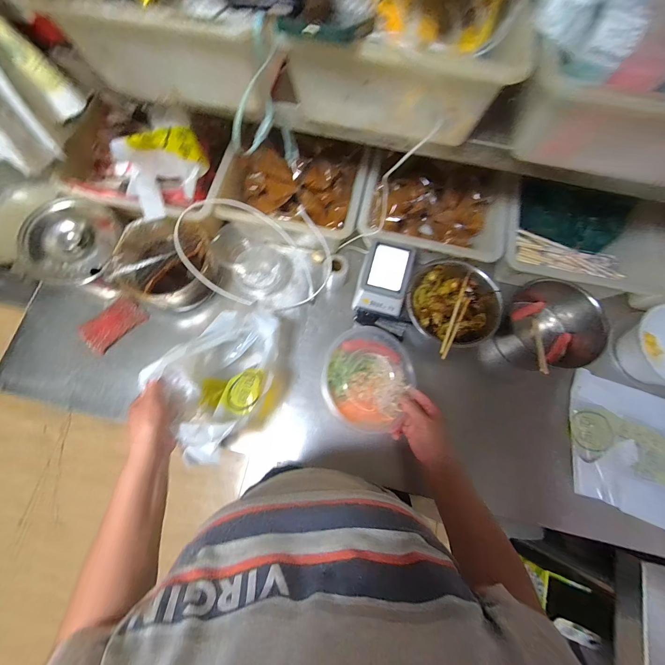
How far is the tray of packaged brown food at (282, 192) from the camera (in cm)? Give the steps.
Edges: (232, 157), (360, 202)
Actual span ≈ 27.7 cm
Span in pixels = √((360 − 232)² + (202 − 157)²) = 136 px
Focal length ≈ 320 px
Depth = focal length × actual span ÷ span in pixels = 320 × 27.7 ÷ 136 = 65.2 cm
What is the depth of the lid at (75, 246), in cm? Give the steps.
Edges: (16, 239), (119, 239)
Actual span ≈ 19.7 cm
Span in pixels = 119 − 16 = 103 px
Depth = focal length × actual span ÷ span in pixels = 320 × 19.7 ÷ 103 = 61.2 cm
